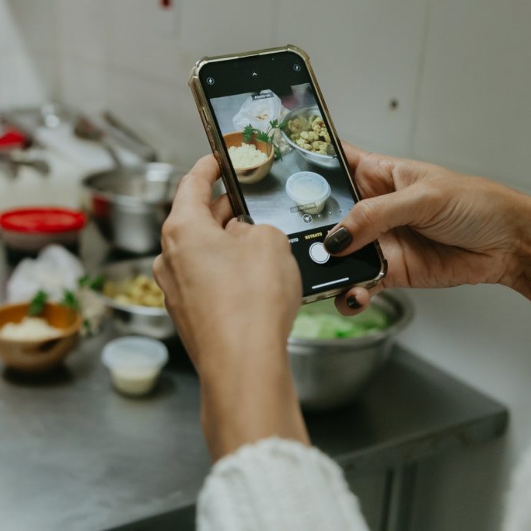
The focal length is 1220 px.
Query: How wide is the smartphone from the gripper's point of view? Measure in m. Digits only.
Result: 0.070
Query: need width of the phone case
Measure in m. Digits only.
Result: 0.070
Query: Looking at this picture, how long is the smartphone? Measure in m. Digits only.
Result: 0.147
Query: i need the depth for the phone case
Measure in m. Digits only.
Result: 0.681
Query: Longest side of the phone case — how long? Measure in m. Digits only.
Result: 0.155
